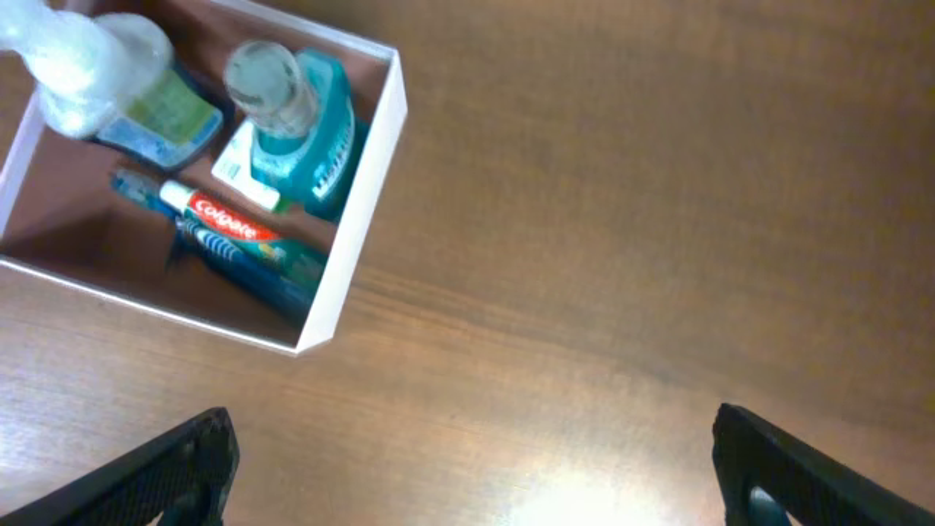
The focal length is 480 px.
What is the lateral distance, with direction, from the gripper tips to the toothpaste tube at (284, 254)?
1) right by 13.9 centimetres
2) left by 13.9 centimetres
2
Forward distance along the tool axis, fingertips to the toothpaste tube at (284, 254)?
1) 14.4 centimetres
2) 8.0 centimetres
3) 46.3 centimetres
4) 25.8 centimetres
4
